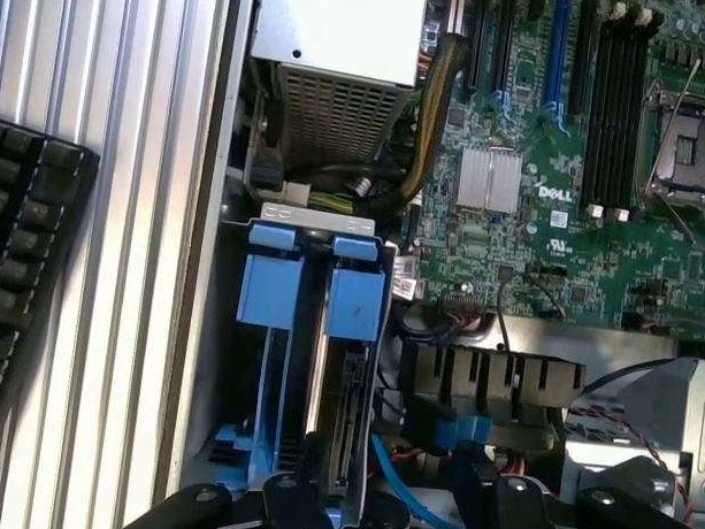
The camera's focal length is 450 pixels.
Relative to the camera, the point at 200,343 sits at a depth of 16 cm.
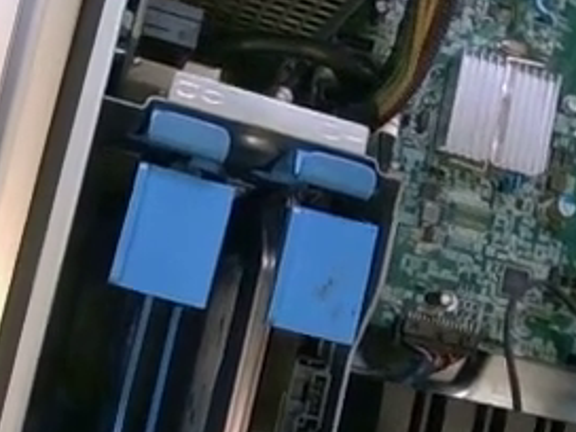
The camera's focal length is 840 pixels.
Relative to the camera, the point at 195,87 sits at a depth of 17 cm.
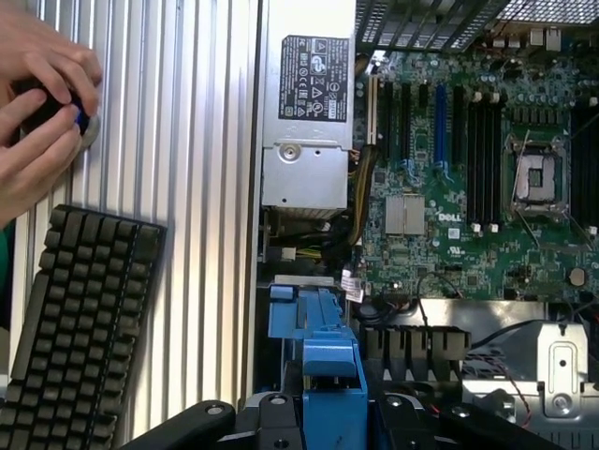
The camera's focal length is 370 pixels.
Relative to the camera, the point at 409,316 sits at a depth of 42 cm.
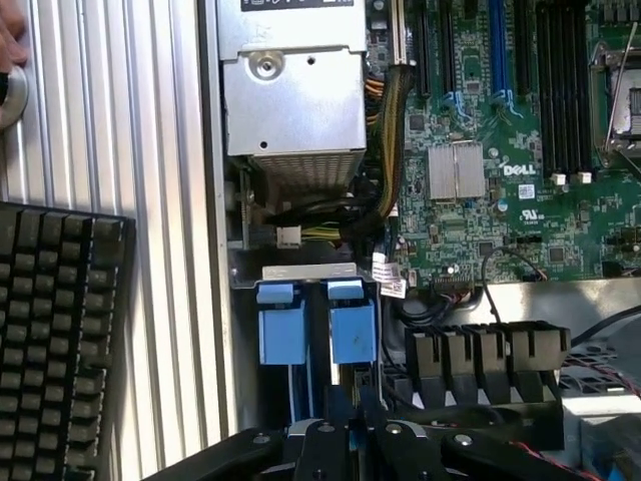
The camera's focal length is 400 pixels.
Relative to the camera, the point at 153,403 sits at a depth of 35 cm.
